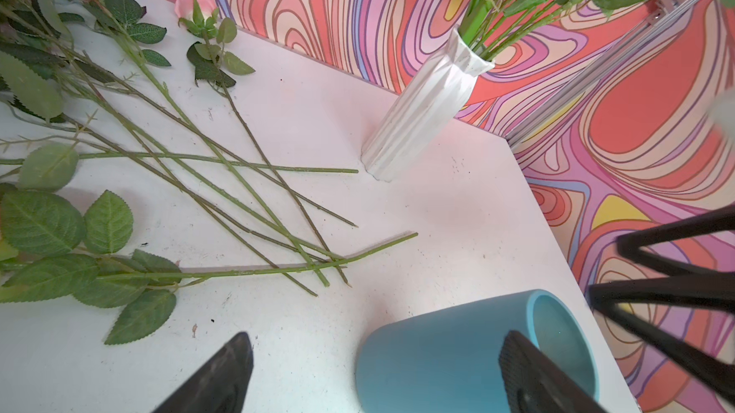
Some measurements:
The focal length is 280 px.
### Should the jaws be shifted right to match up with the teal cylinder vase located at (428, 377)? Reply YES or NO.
YES.

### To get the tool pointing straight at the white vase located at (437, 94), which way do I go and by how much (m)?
right: 0.081 / up: 0.027

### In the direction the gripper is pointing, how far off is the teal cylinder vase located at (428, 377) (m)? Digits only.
0.078

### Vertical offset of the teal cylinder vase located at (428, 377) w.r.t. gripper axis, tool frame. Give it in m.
down: 0.145

